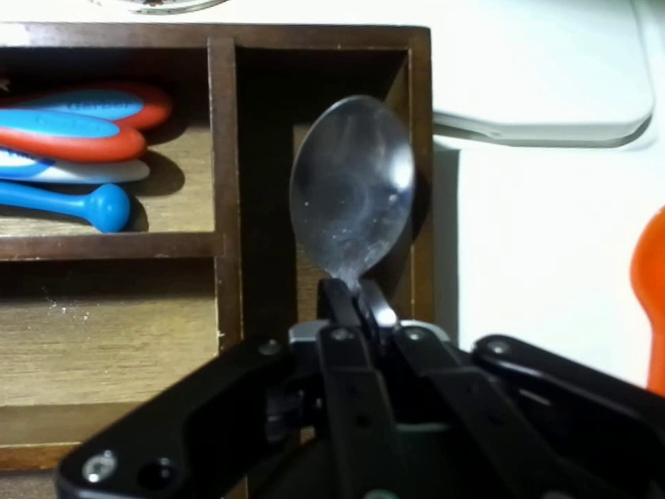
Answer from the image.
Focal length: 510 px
### What's nearer the camera in this picture, the drawer or the white tabletop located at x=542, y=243? Tell me briefly.
The drawer is nearer the lens.

### What's the actual width across the metal spoon? Tell me briefly.
Around 51mm across.

### Please tell me the depth of the metal spoon as seen from the camera. Tell me briefly.
171mm or so.

